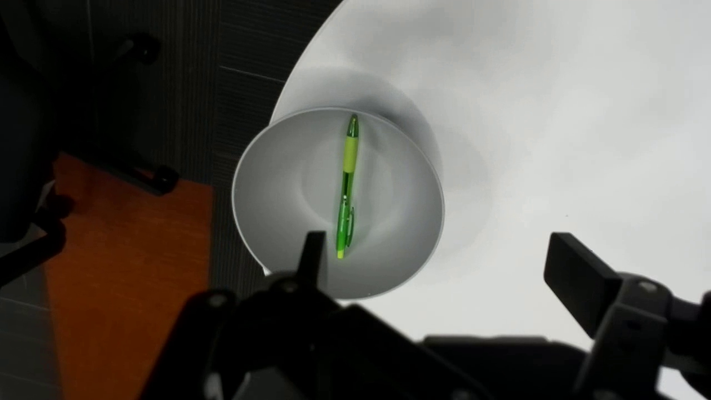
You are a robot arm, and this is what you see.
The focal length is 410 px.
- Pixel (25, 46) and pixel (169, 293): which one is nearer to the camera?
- Pixel (25, 46).
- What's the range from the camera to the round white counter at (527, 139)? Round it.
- 35 centimetres.
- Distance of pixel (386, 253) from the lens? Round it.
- 38 centimetres.
